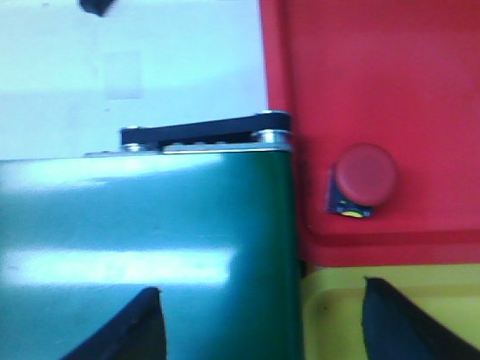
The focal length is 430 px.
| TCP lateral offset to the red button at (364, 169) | right 6.3 centimeters |
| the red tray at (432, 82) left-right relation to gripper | right |
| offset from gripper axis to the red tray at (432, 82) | right 14.1 centimeters / up 3.8 centimeters |
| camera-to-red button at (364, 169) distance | 26.3 centimeters |
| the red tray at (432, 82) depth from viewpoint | 35.2 centimeters |
